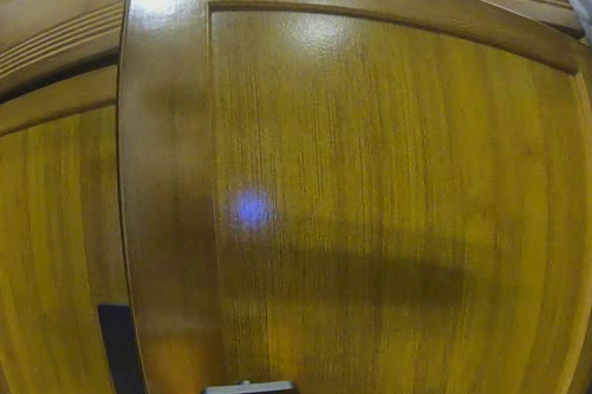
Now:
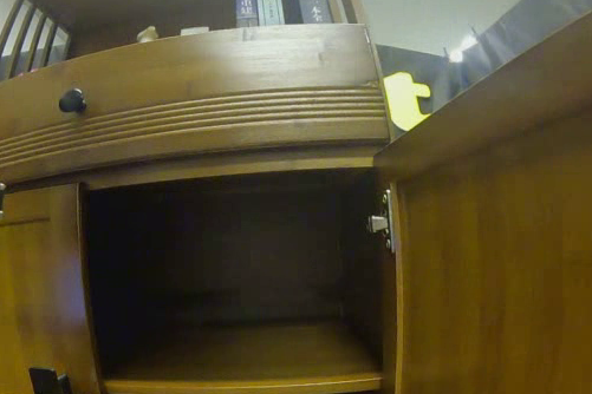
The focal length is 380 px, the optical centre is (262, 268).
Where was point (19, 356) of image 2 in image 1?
[86, 285]
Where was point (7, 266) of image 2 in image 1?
[73, 165]
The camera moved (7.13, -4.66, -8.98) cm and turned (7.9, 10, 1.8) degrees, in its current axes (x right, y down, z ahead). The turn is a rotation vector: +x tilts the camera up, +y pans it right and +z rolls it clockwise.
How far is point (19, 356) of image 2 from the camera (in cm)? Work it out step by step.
In image 1: (86, 285)
Lens distortion: too large to triangulate
Depth by eye ≈ 32.7 cm
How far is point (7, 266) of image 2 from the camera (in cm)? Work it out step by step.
In image 1: (73, 165)
Lens distortion: too large to triangulate
Depth by eye ≈ 31.9 cm
